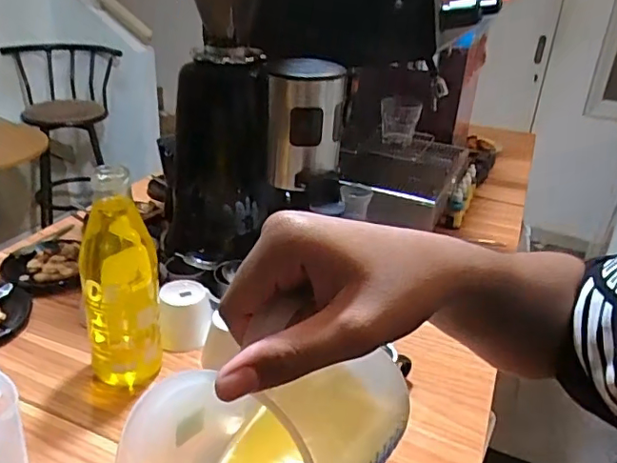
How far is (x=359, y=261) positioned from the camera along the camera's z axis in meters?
0.25

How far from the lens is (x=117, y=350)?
62.1 cm

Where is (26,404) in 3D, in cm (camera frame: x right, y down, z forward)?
(-32.1, 19.6, 61.5)

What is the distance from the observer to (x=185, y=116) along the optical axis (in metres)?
0.87

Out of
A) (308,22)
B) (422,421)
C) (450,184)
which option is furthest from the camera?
(450,184)

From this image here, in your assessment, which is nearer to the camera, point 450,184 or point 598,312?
point 598,312

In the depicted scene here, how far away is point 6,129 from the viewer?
2.50m

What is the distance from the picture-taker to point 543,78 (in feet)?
8.23

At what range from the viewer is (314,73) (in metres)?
0.72

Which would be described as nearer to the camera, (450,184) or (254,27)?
(254,27)

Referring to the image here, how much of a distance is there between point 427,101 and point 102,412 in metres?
0.83

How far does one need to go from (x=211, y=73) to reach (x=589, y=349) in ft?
2.00

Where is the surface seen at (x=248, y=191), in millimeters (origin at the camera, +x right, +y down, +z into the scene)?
(-109, -72, 994)

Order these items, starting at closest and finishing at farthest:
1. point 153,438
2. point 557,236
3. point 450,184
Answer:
1. point 153,438
2. point 450,184
3. point 557,236

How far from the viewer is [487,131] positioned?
149.6 centimetres

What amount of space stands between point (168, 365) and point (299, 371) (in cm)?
49.5

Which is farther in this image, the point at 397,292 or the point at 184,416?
the point at 184,416

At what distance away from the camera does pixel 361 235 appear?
264 mm

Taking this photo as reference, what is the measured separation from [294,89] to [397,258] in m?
0.51

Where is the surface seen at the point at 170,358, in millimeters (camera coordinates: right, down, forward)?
(-179, 165, 706)

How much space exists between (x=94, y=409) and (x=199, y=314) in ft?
0.55

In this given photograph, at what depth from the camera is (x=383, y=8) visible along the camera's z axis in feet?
2.75

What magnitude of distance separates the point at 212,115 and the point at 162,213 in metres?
0.29
